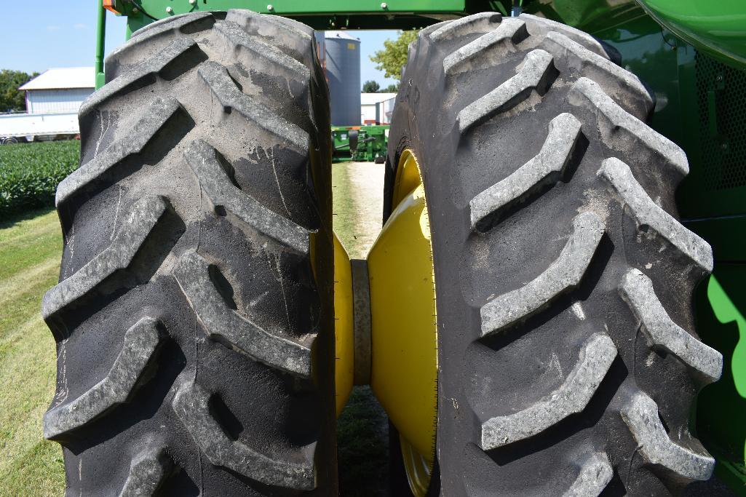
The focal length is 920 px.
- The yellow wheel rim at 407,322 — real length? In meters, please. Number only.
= 1.08
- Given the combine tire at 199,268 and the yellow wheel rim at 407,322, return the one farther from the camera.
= yellow wheel rim
